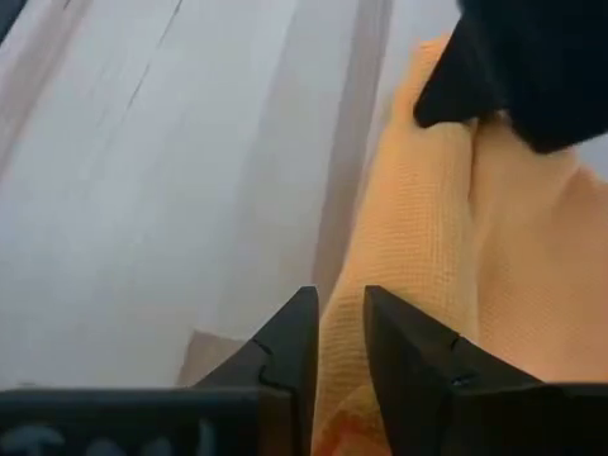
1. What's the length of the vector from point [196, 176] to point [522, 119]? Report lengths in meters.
Somewhere around 0.108 meters.
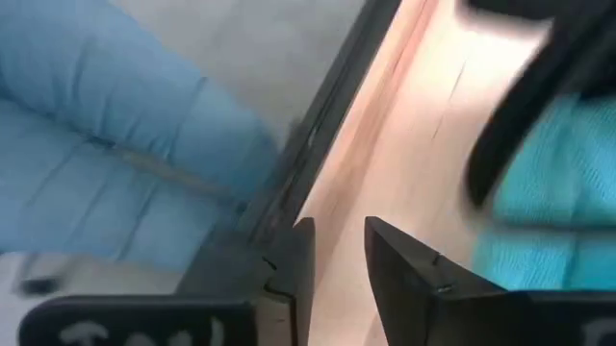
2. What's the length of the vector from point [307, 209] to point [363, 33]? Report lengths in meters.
Somewhere around 0.113 meters.
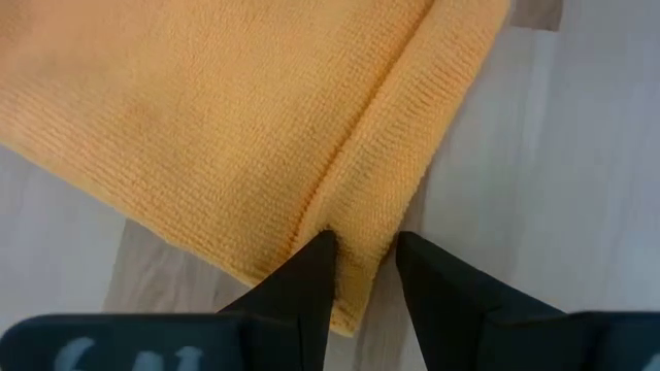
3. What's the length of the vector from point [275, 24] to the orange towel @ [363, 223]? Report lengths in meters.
Somewhere around 0.071 meters.
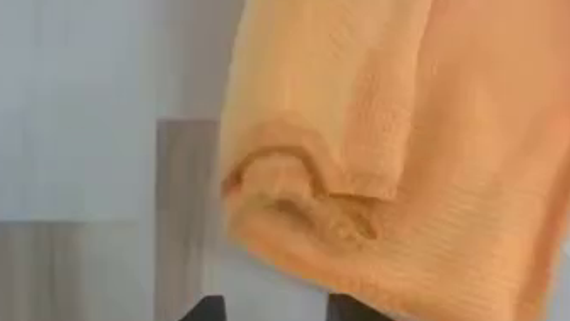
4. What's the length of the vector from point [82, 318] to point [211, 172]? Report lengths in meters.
Somewhere around 0.048 meters.
